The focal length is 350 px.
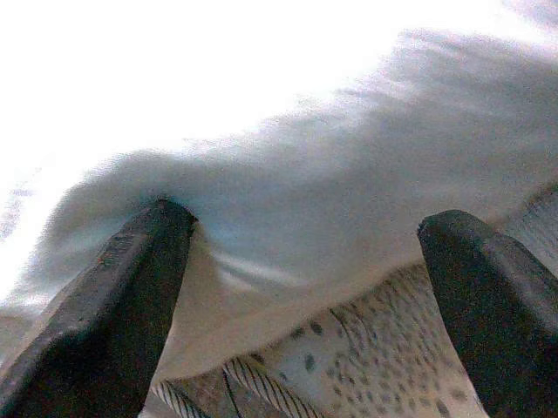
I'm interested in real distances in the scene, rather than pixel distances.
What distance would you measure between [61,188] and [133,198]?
0.052ft

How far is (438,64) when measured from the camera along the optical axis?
9.4 centimetres

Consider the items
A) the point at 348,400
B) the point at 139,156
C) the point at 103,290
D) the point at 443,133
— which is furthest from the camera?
the point at 348,400

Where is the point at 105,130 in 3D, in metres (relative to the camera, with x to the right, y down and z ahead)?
(-0.043, -0.019, 0.087)

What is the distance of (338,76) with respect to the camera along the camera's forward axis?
93 millimetres

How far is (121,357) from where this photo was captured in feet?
0.203

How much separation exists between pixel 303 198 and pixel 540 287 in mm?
55

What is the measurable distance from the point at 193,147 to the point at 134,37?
37mm

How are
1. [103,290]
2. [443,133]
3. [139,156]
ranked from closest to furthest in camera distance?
[103,290] < [139,156] < [443,133]

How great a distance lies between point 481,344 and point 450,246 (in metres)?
0.022

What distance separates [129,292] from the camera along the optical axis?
63 mm

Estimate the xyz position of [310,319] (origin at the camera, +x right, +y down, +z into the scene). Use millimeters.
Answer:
(19, 69, 220)

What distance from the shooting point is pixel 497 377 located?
0.222 feet

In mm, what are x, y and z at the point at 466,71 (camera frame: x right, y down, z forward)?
(51, -37, 97)

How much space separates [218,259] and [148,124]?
0.134 feet

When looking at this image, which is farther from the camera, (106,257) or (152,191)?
(152,191)

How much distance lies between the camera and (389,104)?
98 millimetres

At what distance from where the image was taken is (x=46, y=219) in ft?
0.274

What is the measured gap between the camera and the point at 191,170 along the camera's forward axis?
3.21 inches

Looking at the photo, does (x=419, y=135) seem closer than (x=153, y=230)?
No

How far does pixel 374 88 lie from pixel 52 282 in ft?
0.315

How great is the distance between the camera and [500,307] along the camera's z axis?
0.066m

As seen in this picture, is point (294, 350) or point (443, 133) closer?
point (443, 133)
